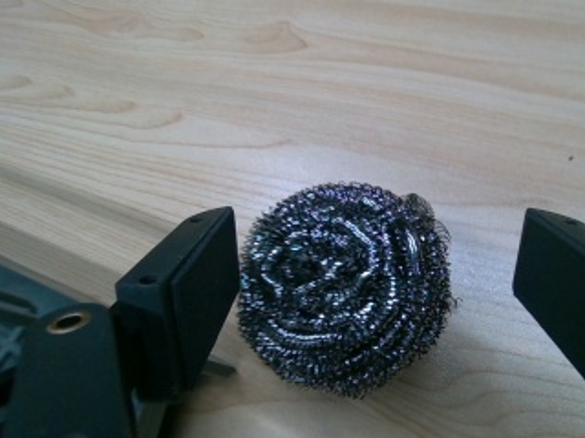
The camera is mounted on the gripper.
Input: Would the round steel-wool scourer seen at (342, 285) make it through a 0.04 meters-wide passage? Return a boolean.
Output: false
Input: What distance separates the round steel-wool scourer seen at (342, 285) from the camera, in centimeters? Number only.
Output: 10.6
